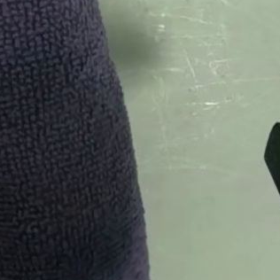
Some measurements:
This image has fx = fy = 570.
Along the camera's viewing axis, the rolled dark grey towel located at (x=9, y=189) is 11 cm out.
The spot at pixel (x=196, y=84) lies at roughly 17 cm from the camera.
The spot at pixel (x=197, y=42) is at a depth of 16 cm.
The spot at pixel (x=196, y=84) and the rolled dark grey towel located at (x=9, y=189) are 8 cm apart.
